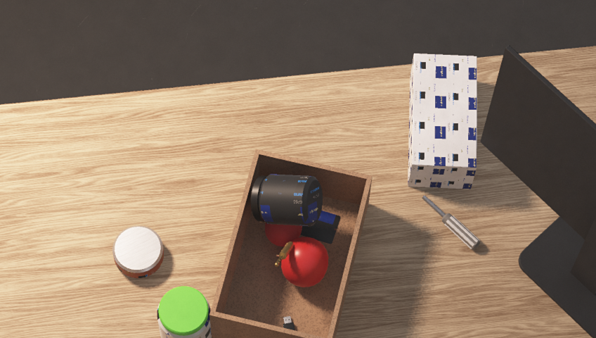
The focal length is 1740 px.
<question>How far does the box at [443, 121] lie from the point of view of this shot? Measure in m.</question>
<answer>approx. 2.97 m</answer>
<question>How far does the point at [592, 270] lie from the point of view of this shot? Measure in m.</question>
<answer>approx. 2.87 m</answer>
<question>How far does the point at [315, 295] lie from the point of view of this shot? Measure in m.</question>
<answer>approx. 2.94 m</answer>
